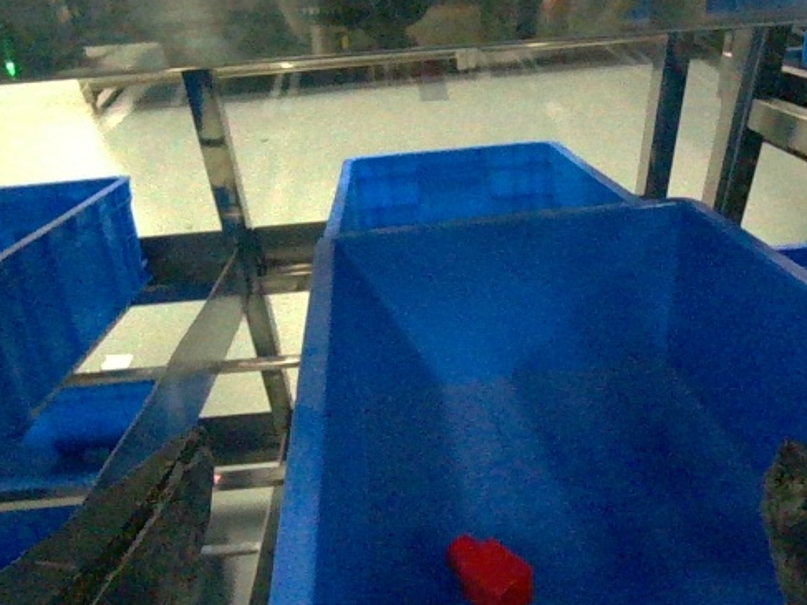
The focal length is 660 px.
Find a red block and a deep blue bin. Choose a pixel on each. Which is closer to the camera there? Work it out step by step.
Red block: pixel (491, 574), depth: about 41.5 cm
Deep blue bin: pixel (681, 322), depth: about 63.4 cm
Compare the depths: 41.5 < 63.4
Closer: red block
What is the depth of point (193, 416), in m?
0.737
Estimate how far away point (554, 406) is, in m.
0.624
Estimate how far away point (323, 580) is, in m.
0.282
